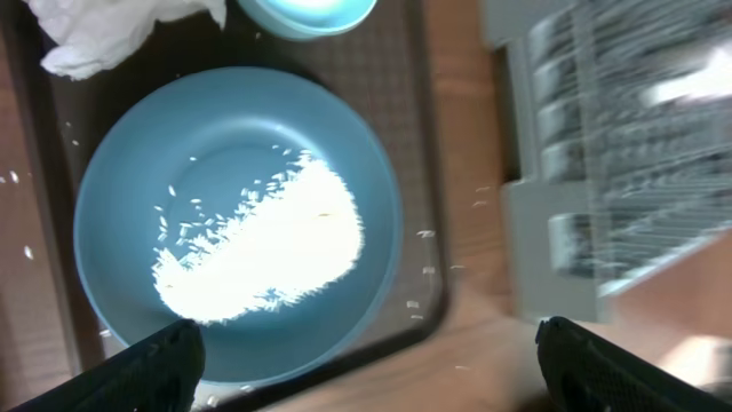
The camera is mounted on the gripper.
What's the camera's distance to the light blue bowl located at (295, 18)? Answer in metres. Tell me briefly.
Answer: Approximately 0.28 meters.
Is the light blue bowl located at (295, 18) within 0.046 meters of the gripper's line of approach?
Answer: No.
How much up or down, in gripper terms, separates the jaws' aim from the black tray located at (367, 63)? Answer in metres. Tell me briefly.
Answer: Target offset 0.04 meters up.
distance left right from fingers to the blue plate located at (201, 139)? Answer in metres. Tell me briefly.
Answer: 0.12 meters to the left, roughly.
Would a 0.6 meters advance of the TCP along its approach vector fall short of the black tray?
Answer: No.
How far should the end effector advance along its axis to be level with the blue plate? Answer in metres. Tell me briefly.
Answer: Close to 0.18 meters.
